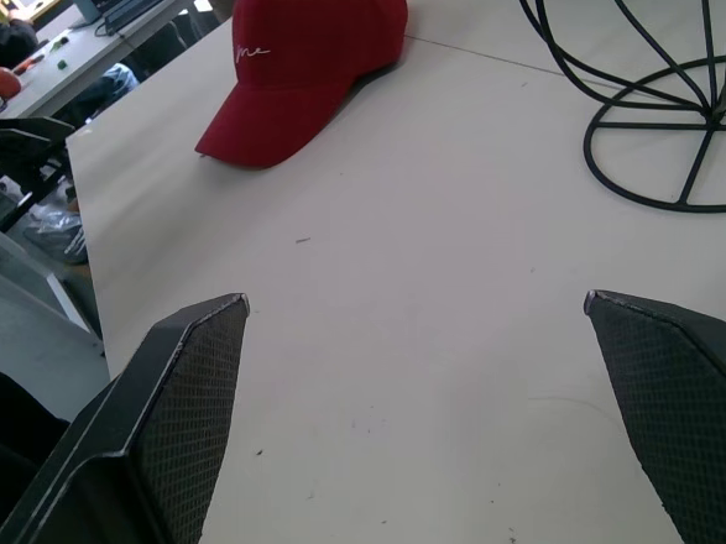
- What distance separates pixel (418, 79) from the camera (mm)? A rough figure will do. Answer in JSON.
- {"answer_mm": 433}
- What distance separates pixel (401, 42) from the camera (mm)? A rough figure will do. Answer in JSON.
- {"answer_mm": 462}
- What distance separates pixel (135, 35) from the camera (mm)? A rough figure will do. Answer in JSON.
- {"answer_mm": 1184}
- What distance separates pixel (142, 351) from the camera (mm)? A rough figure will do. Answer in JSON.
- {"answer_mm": 71}
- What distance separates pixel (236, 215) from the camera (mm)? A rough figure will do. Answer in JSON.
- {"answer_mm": 407}
